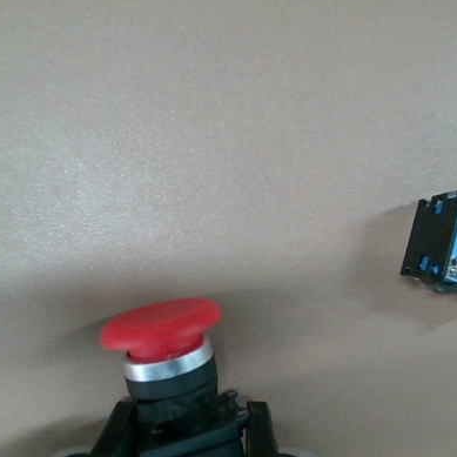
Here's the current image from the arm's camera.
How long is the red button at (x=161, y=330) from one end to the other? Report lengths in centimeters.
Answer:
3.6 cm
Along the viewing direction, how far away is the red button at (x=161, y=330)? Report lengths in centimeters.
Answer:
13.7 cm
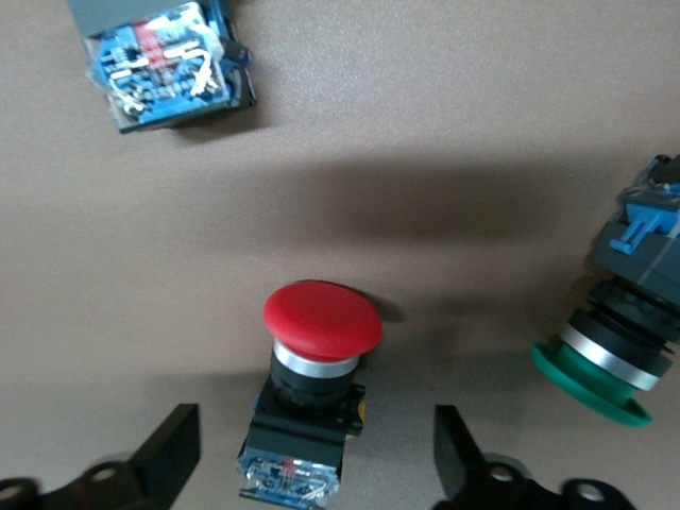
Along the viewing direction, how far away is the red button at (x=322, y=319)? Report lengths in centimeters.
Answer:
13.8 cm
